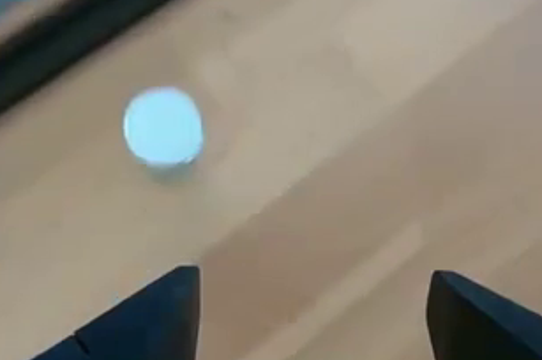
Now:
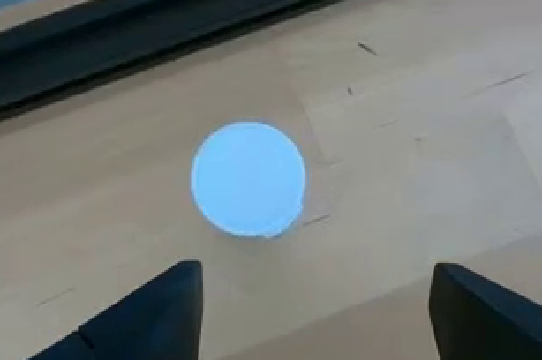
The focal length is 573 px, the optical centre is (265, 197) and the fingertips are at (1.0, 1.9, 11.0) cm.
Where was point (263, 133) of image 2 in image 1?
[168, 94]
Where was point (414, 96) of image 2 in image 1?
[271, 40]
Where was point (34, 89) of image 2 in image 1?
out of view
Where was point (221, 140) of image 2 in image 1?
[139, 107]
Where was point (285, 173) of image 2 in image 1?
[187, 122]
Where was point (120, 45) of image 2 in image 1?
[47, 57]
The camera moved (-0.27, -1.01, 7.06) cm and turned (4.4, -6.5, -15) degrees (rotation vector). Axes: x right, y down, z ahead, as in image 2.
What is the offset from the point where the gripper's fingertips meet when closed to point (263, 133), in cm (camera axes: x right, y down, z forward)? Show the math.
Same point in image 1: (168, 94)
Lens distortion: small
With the camera's turn undone = (168, 94) rotated by (-4.4, 6.5, 15) degrees = (257, 127)
Parallax in x = 257 - 263 = -6 px, too small to triangulate
Depth ≈ 13.2 cm
Right of the camera = (x - centre x) * depth / focal length = (263 - 265) * 13.2 / 573 = 0.0 cm
Down from the camera = (y - centre y) * depth / focal length = (133 - 197) * 13.2 / 573 = -1.5 cm
Offset = (right, down, depth) - fingertips = (0.0, -1.5, 13.2) - (1.0, 1.9, 11.0) = (-1.0, -3.4, 2.2) cm
Between the fingers? no
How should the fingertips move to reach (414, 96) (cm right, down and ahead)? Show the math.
Same point in image 1: (271, 40)
Lens distortion: small
With the camera's turn undone = (271, 40) rotated by (-4.4, 6.5, 15) degrees = (370, 100)
Parallax in x = 370 - 414 = -44 px
Pixels from centre = 370 - 265 = 105 px
Depth = (focal length * move right - pixels from centre * move ahead) / parallax = (573 * (-0.27) - 105 * 7.06) / (-44) = (-154.71 - 741.3) / (-44) = -896.01 / (-44) = 20.4 cm
Right of the camera = (x - centre x) * depth / focal length = (414 - 265) * 20.4 / 573 = 5.3 cm
Down from the camera = (y - centre y) * depth / focal length = (96 - 197) * 20.4 / 573 = -3.6 cm
Offset = (right, down, depth) - fingertips = (5.3, -3.6, 20.4) - (1.0, 1.9, 11.0) = (4.3, -5.5, 9.4) cm
Between the fingers? no
